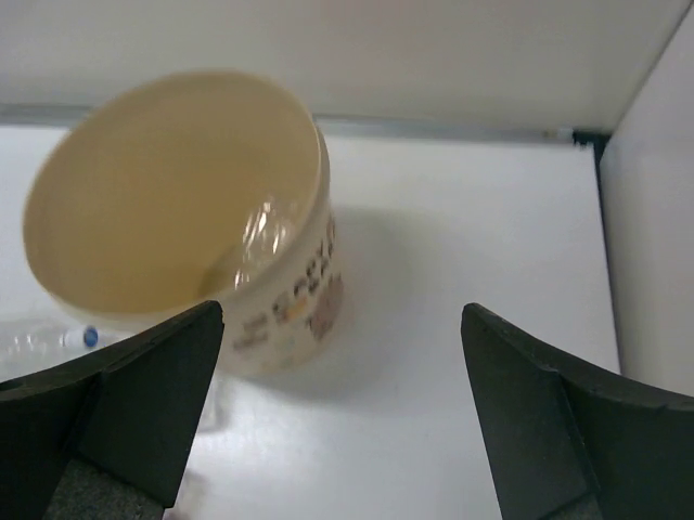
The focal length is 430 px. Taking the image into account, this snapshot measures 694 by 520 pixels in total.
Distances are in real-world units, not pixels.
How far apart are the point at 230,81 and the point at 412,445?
395mm

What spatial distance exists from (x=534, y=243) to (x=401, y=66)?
0.973 feet

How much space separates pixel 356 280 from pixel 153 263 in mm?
228

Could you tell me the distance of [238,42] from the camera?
1.937ft

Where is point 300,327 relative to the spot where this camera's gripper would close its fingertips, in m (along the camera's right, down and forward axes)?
(-0.046, 0.046, 0.245)

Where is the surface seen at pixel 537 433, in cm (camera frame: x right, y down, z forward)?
(3.7, 3.6, 8.6)

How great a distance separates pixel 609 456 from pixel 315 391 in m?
0.434

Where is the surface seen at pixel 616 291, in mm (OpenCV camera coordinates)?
(306, 41, 497)

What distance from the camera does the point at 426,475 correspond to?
0.421m

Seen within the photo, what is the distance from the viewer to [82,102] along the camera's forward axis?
739 millimetres

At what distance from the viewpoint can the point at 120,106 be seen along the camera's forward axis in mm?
373

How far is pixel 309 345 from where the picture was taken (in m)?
0.453

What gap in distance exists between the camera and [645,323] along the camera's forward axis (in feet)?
1.483

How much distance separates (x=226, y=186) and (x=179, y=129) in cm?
8.1

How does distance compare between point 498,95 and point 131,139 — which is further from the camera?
point 498,95

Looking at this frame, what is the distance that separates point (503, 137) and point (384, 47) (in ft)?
0.681

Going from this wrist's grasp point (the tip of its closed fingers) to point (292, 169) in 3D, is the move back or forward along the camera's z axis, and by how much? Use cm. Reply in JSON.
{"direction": "forward", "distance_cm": 29.9}

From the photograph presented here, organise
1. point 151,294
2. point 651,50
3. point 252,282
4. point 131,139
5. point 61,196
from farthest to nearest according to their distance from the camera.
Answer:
point 651,50 → point 151,294 → point 131,139 → point 61,196 → point 252,282

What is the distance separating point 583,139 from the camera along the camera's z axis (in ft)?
1.935

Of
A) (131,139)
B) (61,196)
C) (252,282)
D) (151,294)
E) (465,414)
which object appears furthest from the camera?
(465,414)

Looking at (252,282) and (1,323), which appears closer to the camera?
(252,282)

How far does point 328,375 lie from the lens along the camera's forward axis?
0.476m

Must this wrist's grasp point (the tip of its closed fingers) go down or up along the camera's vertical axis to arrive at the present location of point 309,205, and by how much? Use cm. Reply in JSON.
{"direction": "up", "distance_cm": 5.4}

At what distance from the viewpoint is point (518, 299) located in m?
0.490

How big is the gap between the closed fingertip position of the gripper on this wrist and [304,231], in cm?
14.7

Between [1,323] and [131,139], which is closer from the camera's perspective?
[131,139]

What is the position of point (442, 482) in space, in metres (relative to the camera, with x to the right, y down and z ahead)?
(0.085, 0.222, 0.416)
